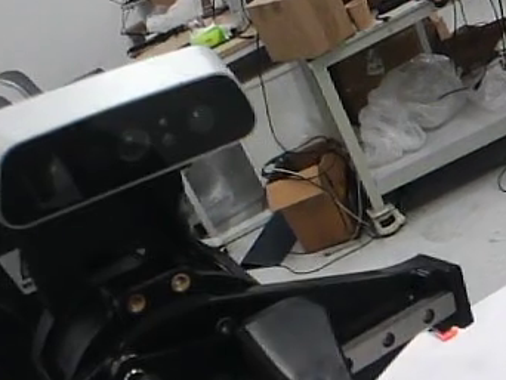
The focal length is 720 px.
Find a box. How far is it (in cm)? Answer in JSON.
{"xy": [301, 19], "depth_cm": 204.4}
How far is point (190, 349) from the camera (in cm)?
19.4
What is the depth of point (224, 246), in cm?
289.9
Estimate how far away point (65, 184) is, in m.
0.199
